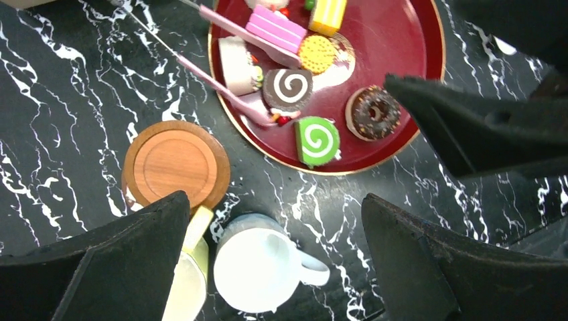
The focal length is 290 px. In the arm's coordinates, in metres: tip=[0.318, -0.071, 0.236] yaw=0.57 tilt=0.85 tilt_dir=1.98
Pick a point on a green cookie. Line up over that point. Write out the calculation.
Green cookie: pixel (316, 130)
Going straight down, the gripper lands at: (245, 169)
Gap right in the image ≈ 0.081 m
Gap up in the image ≈ 0.047 m
Image right, in the arm's axes = (cos(yaw), sin(yaw)) = (cos(0.57), sin(0.57)) = (0.842, 0.540)
Image up, in the arm's axes = (-sin(yaw), cos(yaw)) = (-0.540, 0.842)
Move = gap right × image right + gap up × image up = 0.081 × (0.842, 0.540) + 0.047 × (-0.540, 0.842) = (0.043, 0.083) m
Goal = tip + move = (0.318, -0.071) + (0.043, 0.083) = (0.361, 0.012) m
Length of the move = √(0.043² + 0.083²) = 0.093 m
Lined up before the move (within 0.02 m)? 0.093 ≥ 0.02, so no
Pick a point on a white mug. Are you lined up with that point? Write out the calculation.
White mug: pixel (261, 267)
Going straight down, the gripper lands at: (245, 169)
Gap right in the image ≈ 0.011 m
Gap up in the image ≈ -0.099 m
Image right, in the arm's axes = (cos(yaw), sin(yaw)) = (cos(0.57), sin(0.57)) = (0.842, 0.540)
Image up, in the arm's axes = (-sin(yaw), cos(yaw)) = (-0.540, 0.842)
Move = gap right × image right + gap up × image up = 0.011 × (0.842, 0.540) + (-0.099) × (-0.540, 0.842) = (0.063, -0.077) m
Goal = tip + move = (0.318, -0.071) + (0.063, -0.077) = (0.381, -0.148) m
Length of the move = √(0.063² + (-0.077)²) = 0.099 m
Lined up (within 0.02 m)? 0.099 ≥ 0.02, so no
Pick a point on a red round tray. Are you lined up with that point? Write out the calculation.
Red round tray: pixel (389, 36)
Going straight down, the gripper lands at: (245, 169)
Gap right in the image ≈ 0.193 m
Gap up in the image ≈ 0.177 m
Image right, in the arm's axes = (cos(yaw), sin(yaw)) = (cos(0.57), sin(0.57)) = (0.842, 0.540)
Image up, in the arm's axes = (-sin(yaw), cos(yaw)) = (-0.540, 0.842)
Move = gap right × image right + gap up × image up = 0.193 × (0.842, 0.540) + 0.177 × (-0.540, 0.842) = (0.067, 0.253) m
Goal = tip + move = (0.318, -0.071) + (0.067, 0.253) = (0.385, 0.182) m
Length of the move = √(0.067² + 0.253²) = 0.262 m
Lined up (within 0.02 m)? 0.262 ≥ 0.02, so no
